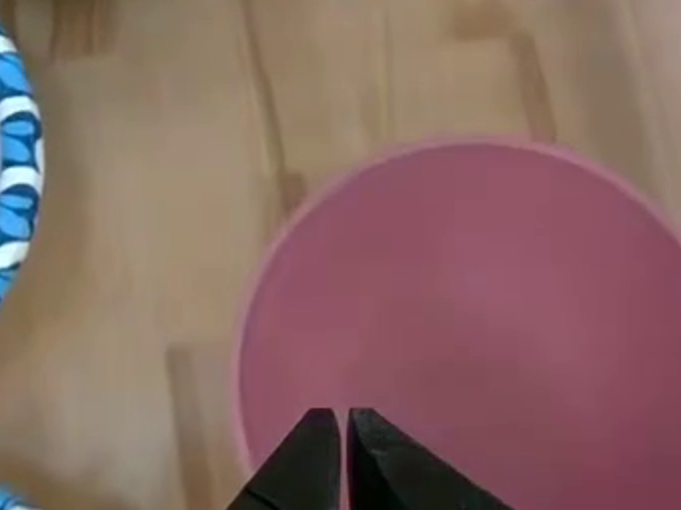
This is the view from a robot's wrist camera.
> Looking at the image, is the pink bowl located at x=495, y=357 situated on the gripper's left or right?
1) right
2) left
1) right
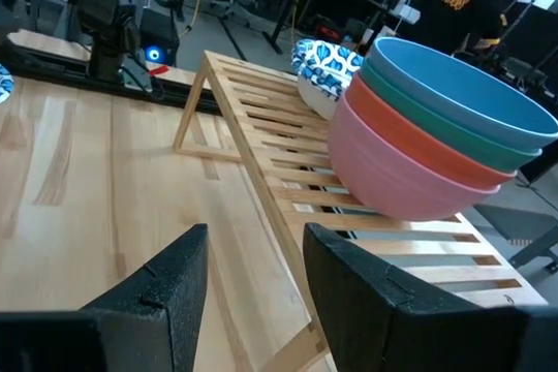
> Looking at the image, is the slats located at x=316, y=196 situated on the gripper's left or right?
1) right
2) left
1) right
